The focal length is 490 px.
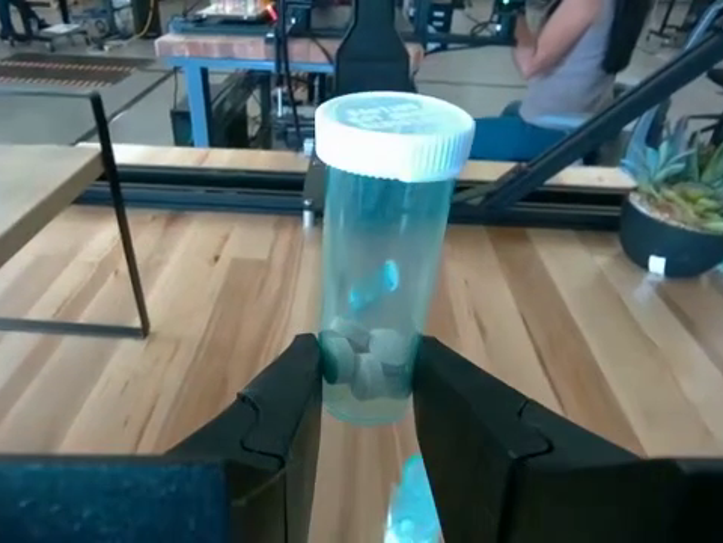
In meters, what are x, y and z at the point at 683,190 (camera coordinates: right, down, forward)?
(0.275, -0.069, 0.435)

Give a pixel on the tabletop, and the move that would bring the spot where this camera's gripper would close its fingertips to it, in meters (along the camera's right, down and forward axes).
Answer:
(568, 347), offset (0.153, 0.038, 0.268)

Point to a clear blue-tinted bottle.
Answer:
(383, 258)

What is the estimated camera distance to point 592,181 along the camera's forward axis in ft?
2.08

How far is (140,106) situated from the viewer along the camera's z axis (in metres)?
3.46

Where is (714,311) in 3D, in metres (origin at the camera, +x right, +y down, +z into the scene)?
(0.298, 0.034, 0.429)

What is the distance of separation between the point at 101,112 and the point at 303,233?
25.1 cm

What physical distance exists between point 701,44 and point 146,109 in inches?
142.43

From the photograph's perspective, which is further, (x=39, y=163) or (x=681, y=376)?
(x=681, y=376)

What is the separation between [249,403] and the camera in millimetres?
71

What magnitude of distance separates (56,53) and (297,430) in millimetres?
5569

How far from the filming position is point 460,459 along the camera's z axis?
78 mm

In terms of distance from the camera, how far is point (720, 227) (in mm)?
418

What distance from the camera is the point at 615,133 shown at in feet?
1.55

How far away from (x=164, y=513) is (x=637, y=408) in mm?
365

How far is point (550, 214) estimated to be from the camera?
1.731ft

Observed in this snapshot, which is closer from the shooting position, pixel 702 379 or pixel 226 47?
pixel 702 379

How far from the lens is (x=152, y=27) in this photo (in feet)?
16.61

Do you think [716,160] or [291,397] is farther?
[716,160]
